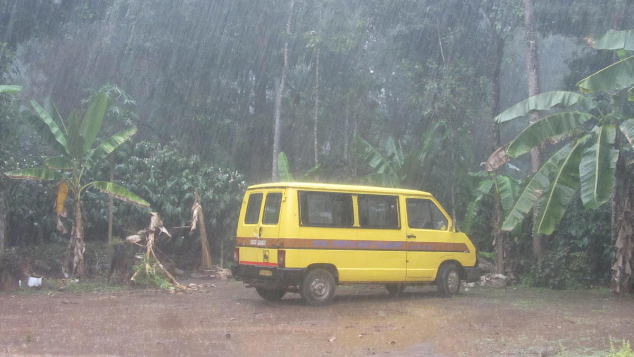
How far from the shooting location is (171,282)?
511 inches

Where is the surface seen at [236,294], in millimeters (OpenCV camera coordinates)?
(-1628, 2348, 12258)

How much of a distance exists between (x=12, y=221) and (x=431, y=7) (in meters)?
14.8

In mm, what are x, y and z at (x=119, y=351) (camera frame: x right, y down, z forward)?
(-2219, 1944, 6805)

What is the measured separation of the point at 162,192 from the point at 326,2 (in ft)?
30.2

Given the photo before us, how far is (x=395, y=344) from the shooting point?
24.2 feet

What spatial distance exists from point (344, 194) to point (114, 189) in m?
5.57

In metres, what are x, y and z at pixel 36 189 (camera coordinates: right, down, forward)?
(-7.34, 0.28, 15.90)

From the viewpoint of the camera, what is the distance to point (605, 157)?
10.4 m

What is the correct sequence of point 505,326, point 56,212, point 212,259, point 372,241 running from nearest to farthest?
point 505,326 → point 372,241 → point 56,212 → point 212,259

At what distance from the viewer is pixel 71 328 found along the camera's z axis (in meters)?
8.31

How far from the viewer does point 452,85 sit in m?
19.8

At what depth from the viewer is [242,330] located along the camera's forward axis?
8195 mm

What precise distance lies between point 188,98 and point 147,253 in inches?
426

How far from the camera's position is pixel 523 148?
11.2 metres

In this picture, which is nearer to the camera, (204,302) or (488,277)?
(204,302)

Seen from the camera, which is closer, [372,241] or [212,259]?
[372,241]

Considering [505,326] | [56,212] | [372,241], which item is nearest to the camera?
[505,326]

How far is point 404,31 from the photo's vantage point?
21.9m

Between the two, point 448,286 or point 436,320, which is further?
point 448,286

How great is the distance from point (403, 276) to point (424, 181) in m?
6.37

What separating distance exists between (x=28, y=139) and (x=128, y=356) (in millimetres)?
14336

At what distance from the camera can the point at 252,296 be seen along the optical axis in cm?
1191
